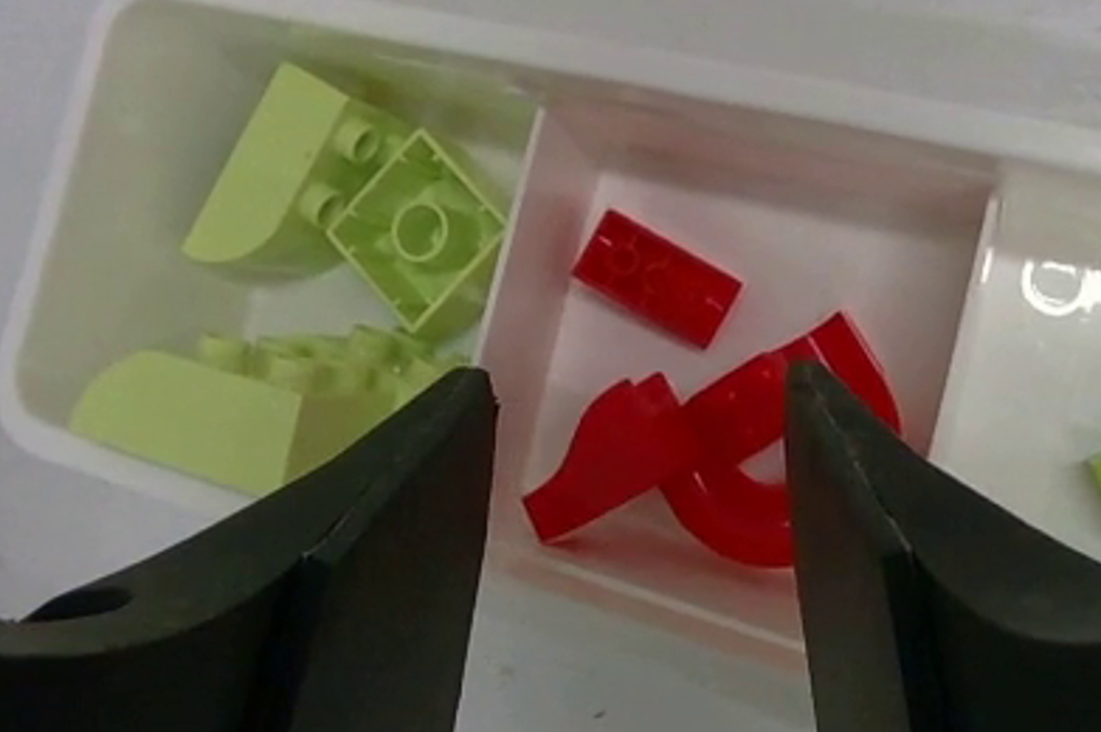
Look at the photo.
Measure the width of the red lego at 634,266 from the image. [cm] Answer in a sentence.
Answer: To fit around the red lego at 634,266, the fingers should spread 1.6 centimetres.
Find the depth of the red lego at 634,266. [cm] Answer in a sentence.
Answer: The camera is separated from the red lego at 634,266 by 22.7 centimetres.
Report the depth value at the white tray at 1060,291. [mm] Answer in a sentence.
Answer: The z-distance from the camera to the white tray at 1060,291 is 221 millimetres.
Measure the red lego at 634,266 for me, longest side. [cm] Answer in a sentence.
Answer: Taking its longest dimension, the red lego at 634,266 measures about 3.1 centimetres.
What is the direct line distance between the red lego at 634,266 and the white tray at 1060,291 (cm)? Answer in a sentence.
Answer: The vector from the red lego at 634,266 to the white tray at 1060,291 has a length of 8.5 centimetres.
